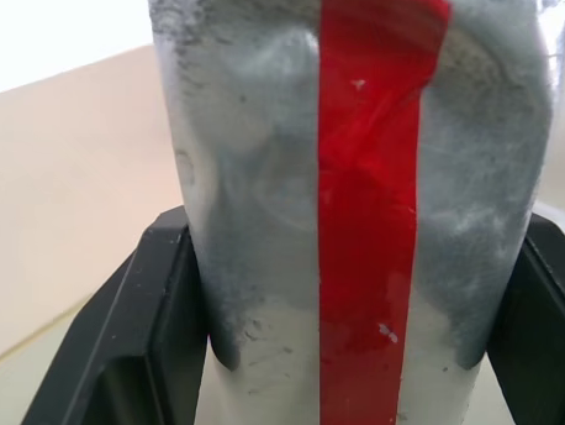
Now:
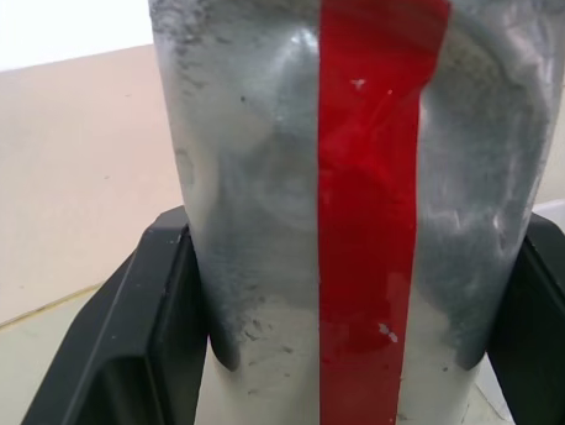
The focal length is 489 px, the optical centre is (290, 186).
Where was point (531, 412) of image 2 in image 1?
on the gripper
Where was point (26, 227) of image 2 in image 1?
out of view
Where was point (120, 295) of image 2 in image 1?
on the gripper
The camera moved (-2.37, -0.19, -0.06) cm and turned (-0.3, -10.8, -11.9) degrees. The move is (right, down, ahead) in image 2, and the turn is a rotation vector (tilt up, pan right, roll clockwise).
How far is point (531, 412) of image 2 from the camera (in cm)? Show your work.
Same point in image 1: it moves with the camera, so can't triangulate
Estimated depth ≈ 7.2 cm
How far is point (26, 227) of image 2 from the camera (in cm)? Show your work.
Same point in image 1: out of view, so can't triangulate
Estimated depth ≈ 31.5 cm
